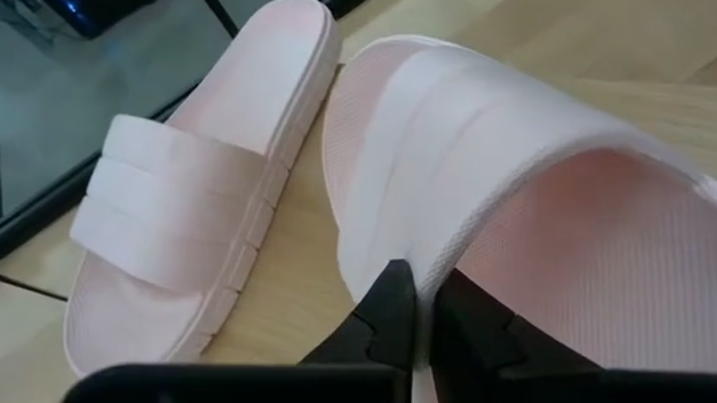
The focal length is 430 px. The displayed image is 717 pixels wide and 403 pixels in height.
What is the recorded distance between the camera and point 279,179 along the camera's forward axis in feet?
0.828

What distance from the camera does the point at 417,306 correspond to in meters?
0.084

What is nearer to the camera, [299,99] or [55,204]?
[299,99]

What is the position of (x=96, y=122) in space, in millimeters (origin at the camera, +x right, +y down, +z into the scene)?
(-1229, -373, 2041)

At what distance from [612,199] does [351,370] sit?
0.388 feet

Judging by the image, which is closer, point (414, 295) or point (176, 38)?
point (414, 295)

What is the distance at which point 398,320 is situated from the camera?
2.85 inches

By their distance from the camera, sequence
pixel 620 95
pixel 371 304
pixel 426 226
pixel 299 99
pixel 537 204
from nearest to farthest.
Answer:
pixel 371 304
pixel 426 226
pixel 537 204
pixel 620 95
pixel 299 99

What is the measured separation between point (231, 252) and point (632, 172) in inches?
7.16

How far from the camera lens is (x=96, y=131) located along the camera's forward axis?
2.002m

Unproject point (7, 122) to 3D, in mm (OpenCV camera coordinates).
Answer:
(-1887, -427, 2337)

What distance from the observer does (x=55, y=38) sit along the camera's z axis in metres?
2.582

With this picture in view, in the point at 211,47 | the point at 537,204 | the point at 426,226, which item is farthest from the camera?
the point at 211,47

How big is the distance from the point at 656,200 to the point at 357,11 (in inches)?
12.95

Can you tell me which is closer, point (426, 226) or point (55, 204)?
point (426, 226)

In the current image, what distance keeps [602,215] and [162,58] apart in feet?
7.792

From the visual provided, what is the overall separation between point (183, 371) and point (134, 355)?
215 mm

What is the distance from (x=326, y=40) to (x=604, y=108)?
16.7cm

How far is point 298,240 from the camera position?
0.788 ft

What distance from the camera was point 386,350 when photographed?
6.3 cm

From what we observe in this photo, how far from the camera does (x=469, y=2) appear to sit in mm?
348

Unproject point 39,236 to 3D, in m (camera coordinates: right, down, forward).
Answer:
(-0.278, 0.031, 0.377)

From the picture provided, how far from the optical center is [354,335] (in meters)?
0.067
